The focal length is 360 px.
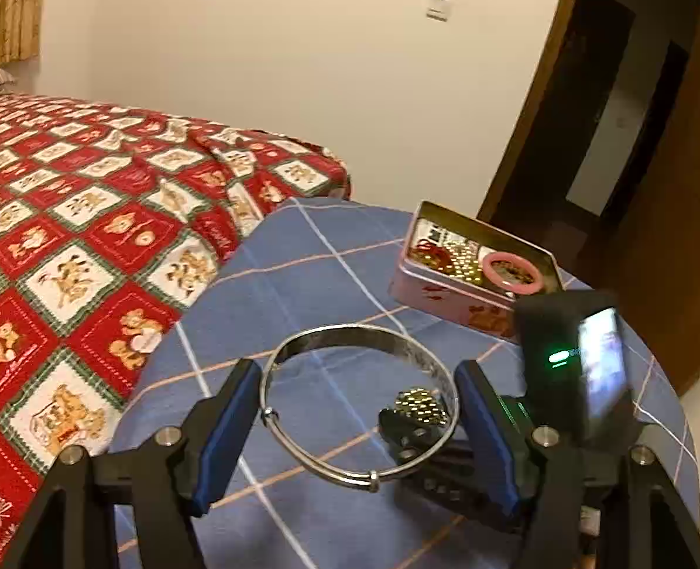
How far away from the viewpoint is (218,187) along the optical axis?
1.428 ft

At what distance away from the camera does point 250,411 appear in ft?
0.35

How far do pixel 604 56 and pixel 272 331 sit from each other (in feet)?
10.96

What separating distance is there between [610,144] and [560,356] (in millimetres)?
3386

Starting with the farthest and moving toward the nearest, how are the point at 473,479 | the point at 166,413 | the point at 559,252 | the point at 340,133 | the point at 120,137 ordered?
1. the point at 559,252
2. the point at 340,133
3. the point at 120,137
4. the point at 166,413
5. the point at 473,479

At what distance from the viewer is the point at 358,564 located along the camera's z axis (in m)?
0.16

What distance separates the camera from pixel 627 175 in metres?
2.43

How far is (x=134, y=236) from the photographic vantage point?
0.33 meters

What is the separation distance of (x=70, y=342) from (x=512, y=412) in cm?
29.7

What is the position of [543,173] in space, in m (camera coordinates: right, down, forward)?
(1.686, -0.958, 2.694)

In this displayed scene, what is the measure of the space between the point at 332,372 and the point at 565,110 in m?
3.13

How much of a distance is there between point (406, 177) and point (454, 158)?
0.22m

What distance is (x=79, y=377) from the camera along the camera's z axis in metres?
0.20

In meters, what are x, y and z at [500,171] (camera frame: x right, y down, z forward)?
(0.629, -0.469, 1.358)

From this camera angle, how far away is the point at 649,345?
3.427 ft

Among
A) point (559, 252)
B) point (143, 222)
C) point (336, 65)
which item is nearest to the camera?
point (143, 222)

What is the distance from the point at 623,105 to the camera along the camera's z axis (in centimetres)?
212.3

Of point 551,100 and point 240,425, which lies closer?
point 240,425

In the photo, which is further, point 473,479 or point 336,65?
point 336,65

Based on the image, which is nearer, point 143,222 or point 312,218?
point 143,222

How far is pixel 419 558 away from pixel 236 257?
0.29 meters

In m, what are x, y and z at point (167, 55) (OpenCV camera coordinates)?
(-0.907, -1.119, 1.332)

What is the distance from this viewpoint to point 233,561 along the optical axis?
141 mm
